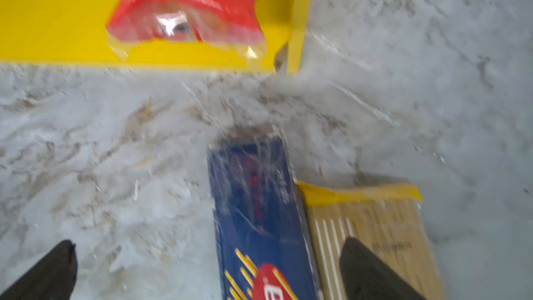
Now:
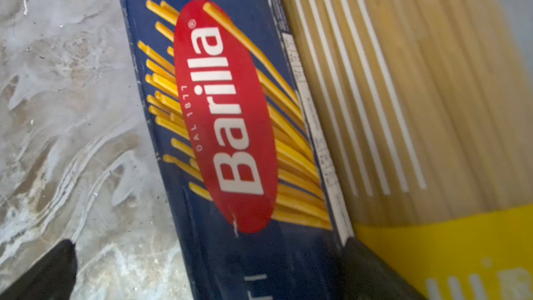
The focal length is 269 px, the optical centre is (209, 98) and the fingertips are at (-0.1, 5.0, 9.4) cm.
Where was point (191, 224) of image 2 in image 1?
out of view
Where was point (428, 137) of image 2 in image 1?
out of view
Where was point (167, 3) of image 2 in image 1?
[249, 258]
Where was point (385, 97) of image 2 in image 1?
out of view
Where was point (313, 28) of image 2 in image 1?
[336, 292]
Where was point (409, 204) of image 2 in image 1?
out of view
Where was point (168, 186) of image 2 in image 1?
out of view
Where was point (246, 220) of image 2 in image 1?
out of view
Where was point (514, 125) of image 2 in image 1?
out of view
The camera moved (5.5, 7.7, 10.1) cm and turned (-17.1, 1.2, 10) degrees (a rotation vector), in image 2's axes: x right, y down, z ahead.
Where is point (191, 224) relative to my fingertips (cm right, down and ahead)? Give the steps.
Match in image 1: out of view, so can't triangulate
Depth by eye: about 10.3 cm
Right of the camera: about -0.7 cm
Down from the camera: about 4.5 cm
Offset = (right, down, depth) - fingertips = (-0.7, 4.5, 10.3) - (-0.1, 5.0, 9.4) = (-0.6, -0.5, 0.9) cm
Would closing now pinch that exact spot? maybe
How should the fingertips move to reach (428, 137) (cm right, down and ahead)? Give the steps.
Match in image 1: out of view, so can't triangulate
Depth by eye: about 9.5 cm
Right of the camera = (x - centre x) * depth / focal length = (428 - 209) * 9.5 / 269 = 7.7 cm
Down from the camera = (y - centre y) * depth / focal length = (137 - 98) * 9.5 / 269 = 1.4 cm
Offset = (right, down, depth) - fingertips = (7.7, 1.4, 9.5) - (-0.1, 5.0, 9.4) = (7.8, -3.6, 0.1) cm
Would closing now pinch that exact spot? no
